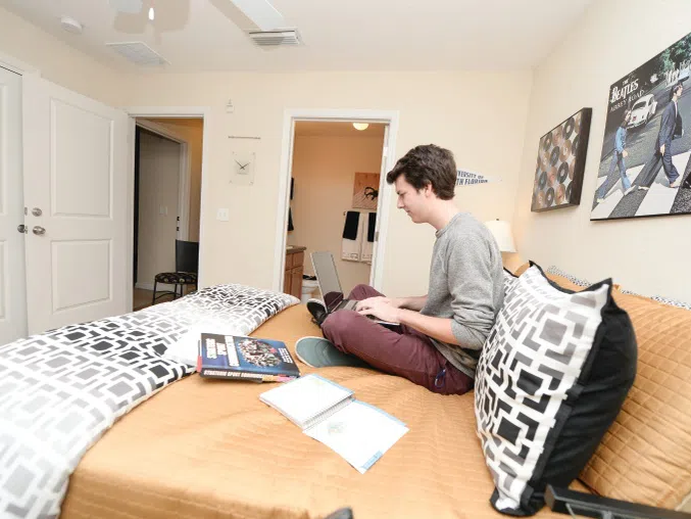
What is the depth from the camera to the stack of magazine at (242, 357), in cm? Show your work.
Edge pixels: (197, 361), (298, 368)
True size across the line of sight ~ 31.3 cm
Size in pixels = sqrt((298 - 197)**2 + (368 - 361)**2) = 101 px
Focal length ~ 320 px
Depth = focal length * true size / size in pixels = 320 * 31.3 / 101 = 99.2 cm
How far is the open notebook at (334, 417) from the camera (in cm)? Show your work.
Edge pixels: (284, 383), (384, 454)
True size across the line of sight ~ 30.5 cm
Size in pixels = sqrt((384 - 284)**2 + (454 - 383)**2) = 123 px
Depth = focal length * true size / size in pixels = 320 * 30.5 / 123 = 79.3 cm
